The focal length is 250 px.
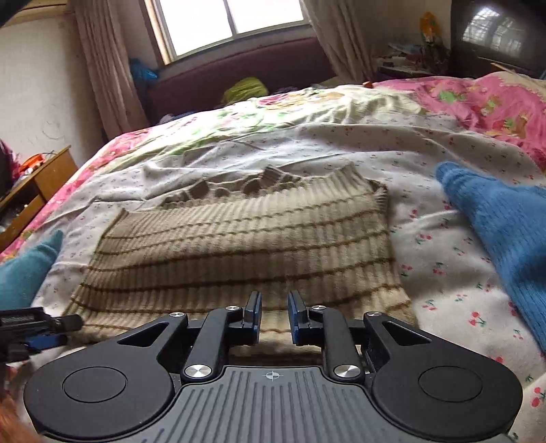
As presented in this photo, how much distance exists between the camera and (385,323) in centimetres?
7.7

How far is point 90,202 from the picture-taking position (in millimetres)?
490

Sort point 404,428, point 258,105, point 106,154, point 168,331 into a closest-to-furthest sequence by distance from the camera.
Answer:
point 404,428 < point 168,331 < point 258,105 < point 106,154

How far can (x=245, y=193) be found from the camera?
359 mm

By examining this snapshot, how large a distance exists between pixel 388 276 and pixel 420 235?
0.07 metres

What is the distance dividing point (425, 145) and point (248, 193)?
0.978ft

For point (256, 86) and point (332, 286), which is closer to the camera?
point (332, 286)

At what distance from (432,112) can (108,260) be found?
734 millimetres

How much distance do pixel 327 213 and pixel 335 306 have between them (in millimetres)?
105

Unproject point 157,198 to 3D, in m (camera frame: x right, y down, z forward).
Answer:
(-0.221, -0.070, 0.442)

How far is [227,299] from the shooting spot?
0.22 metres

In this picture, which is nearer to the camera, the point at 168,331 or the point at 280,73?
the point at 168,331

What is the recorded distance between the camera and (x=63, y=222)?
0.47 meters

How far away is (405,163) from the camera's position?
335 millimetres

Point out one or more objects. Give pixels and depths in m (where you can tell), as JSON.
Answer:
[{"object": "folded beige striped sweater", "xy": [238, 245], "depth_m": 0.243}, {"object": "blue knit garment", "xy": [504, 232]}]

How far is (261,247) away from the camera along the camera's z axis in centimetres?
23.9

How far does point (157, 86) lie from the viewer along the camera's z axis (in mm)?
1855

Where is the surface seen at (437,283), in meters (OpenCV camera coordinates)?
(0.143, 0.041, 0.187)
